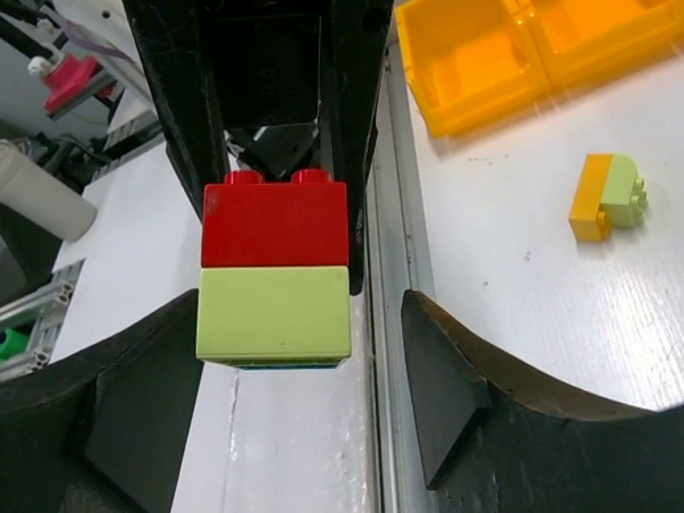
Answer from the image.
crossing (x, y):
no crossing visible
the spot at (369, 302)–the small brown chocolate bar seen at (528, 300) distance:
small brown chocolate bar not found
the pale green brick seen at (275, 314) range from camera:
4.2 inches
